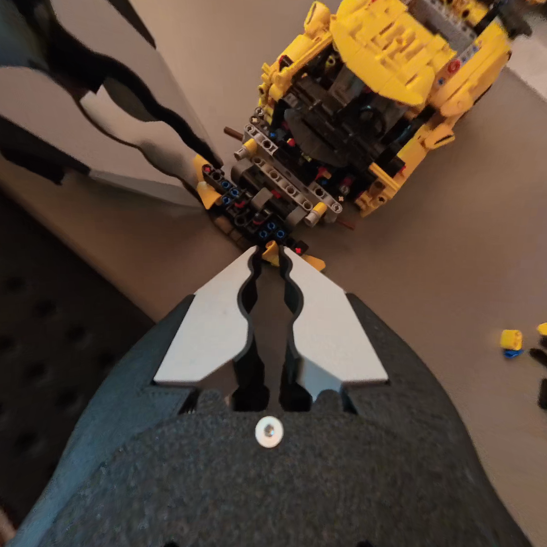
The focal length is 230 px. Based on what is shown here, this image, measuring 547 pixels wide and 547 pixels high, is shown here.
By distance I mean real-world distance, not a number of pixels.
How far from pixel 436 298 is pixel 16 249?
0.928 ft

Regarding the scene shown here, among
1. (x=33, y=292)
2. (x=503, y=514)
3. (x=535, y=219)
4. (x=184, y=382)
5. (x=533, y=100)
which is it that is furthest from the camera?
(x=533, y=100)

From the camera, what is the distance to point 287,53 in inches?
6.02

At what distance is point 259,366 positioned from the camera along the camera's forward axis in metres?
0.15

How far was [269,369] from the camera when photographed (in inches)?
6.08

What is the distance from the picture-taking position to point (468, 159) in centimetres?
21.7

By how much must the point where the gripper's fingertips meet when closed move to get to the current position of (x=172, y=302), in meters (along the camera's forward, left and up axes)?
(0.002, 0.067, -0.035)

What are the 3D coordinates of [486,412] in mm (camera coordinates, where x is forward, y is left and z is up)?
(170, -157, -103)

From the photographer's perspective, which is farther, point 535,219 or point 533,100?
point 533,100

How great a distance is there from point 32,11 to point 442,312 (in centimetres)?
29.2

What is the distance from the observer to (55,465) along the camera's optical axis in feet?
0.37

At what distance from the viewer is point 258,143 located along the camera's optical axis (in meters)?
0.15

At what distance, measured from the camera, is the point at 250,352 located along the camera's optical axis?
0.07 metres

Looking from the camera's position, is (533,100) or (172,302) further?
(533,100)

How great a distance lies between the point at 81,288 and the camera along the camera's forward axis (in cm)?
13.4

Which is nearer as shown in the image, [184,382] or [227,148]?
[184,382]

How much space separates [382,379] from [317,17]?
0.720 ft

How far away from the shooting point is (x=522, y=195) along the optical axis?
21.7 centimetres

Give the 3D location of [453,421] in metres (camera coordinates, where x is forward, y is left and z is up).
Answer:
(0.055, -0.043, -0.035)

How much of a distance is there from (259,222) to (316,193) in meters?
0.05

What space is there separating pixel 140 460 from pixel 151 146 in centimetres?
19.6

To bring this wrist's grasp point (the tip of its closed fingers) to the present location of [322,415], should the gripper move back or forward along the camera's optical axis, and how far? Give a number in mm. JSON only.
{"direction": "back", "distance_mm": 100}

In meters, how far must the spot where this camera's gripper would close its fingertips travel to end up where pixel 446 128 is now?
0.15

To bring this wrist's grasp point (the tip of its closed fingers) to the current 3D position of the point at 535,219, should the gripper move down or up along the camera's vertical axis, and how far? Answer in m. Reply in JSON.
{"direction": "up", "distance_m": 0.035}

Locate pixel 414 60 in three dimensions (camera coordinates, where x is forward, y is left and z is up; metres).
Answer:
(0.133, -0.082, 0.124)

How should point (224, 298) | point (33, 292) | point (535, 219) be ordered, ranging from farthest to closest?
1. point (535, 219)
2. point (33, 292)
3. point (224, 298)

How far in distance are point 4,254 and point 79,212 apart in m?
0.05
